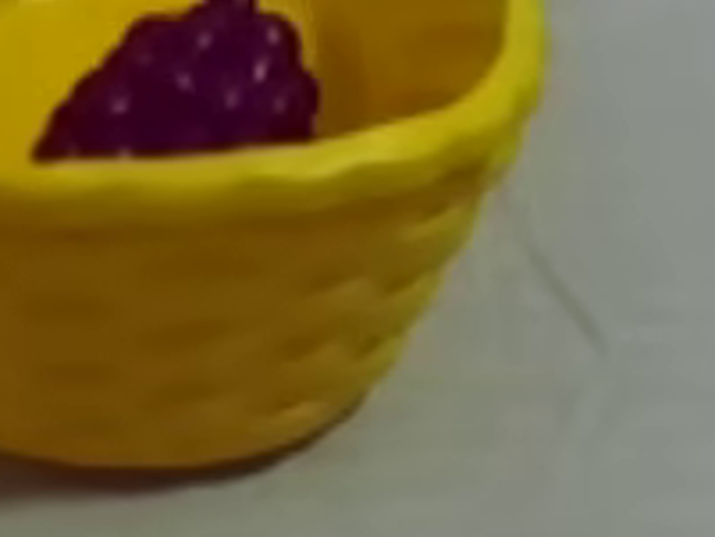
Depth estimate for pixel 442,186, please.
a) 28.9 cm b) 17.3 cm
a) 28.9 cm
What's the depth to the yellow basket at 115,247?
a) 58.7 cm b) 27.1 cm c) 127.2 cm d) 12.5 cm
b) 27.1 cm
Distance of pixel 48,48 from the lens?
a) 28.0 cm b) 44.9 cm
b) 44.9 cm
